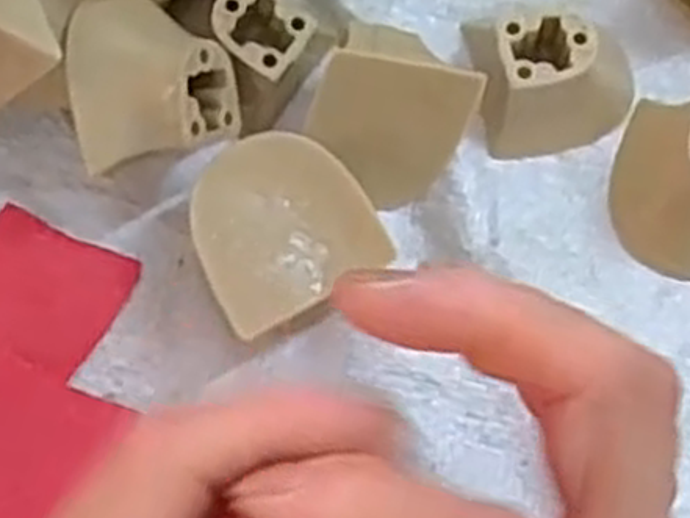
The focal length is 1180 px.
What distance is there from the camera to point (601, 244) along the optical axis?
325 mm

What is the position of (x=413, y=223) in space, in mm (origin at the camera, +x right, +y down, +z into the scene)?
(19, -10, 323)

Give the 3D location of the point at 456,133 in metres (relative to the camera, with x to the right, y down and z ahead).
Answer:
(0.029, -0.034, 0.310)

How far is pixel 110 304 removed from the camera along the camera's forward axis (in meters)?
0.308

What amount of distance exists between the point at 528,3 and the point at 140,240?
13.2 centimetres

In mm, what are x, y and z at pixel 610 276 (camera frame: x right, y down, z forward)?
(71, 4, 321)

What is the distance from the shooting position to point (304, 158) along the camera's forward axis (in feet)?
0.959

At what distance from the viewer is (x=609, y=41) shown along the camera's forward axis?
1.115 feet

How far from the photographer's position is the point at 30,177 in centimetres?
31.5

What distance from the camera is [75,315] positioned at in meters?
0.306

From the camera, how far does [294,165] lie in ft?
0.958

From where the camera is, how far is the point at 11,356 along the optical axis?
30.2 cm

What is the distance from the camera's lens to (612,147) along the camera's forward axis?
0.334m
